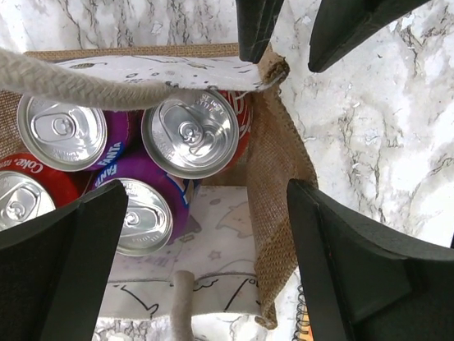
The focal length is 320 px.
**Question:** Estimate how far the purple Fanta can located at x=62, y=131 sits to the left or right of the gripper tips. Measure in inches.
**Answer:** left 3.3

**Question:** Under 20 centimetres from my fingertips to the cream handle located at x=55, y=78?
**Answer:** yes

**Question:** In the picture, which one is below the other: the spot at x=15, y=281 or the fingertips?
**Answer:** the spot at x=15, y=281

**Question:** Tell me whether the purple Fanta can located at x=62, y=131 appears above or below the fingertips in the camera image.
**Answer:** above

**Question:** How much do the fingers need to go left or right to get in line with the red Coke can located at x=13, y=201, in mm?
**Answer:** left 123

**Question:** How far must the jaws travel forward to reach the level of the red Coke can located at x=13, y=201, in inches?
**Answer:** 0.9

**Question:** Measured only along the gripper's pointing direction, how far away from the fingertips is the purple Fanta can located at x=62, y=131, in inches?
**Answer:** 1.7

